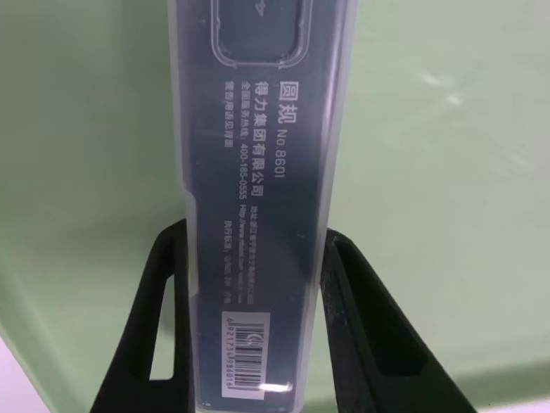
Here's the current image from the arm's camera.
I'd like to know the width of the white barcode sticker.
15 mm

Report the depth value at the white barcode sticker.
156 mm

